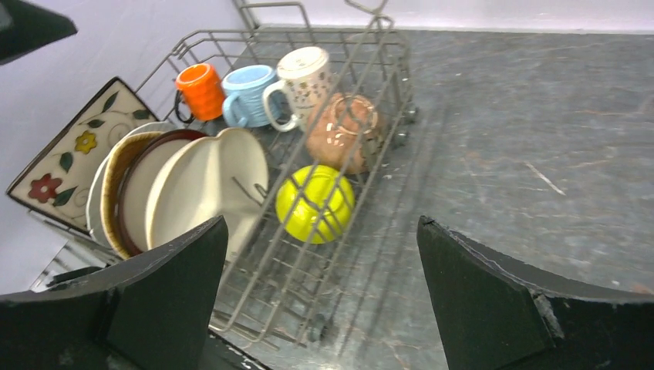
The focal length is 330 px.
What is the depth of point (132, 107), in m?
0.524
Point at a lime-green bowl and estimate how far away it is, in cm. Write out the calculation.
Location: (321, 183)
Edge pixels: (297, 238), (332, 168)
Size in the image = √((332 − 297)² + (238 − 168)²) = 78 px
Actual size ≈ 10.5 cm
Distance = focal length × actual size ÷ size in the image = 330 × 10.5 ÷ 78 = 44.4 cm
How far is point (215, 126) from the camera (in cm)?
74.0
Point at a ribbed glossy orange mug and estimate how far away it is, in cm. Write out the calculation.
Location: (198, 80)
Edge pixels: (195, 65), (201, 120)
Size in the image = √((201 − 195)² + (120 − 65)²) = 55 px
Actual size ≈ 11.3 cm
Distance = focal length × actual size ÷ size in the image = 330 × 11.3 ÷ 55 = 67.8 cm
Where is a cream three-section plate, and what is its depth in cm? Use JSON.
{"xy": [196, 193], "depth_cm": 41.8}
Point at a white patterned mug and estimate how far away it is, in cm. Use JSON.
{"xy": [303, 84], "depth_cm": 51.8}
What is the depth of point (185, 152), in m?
0.381
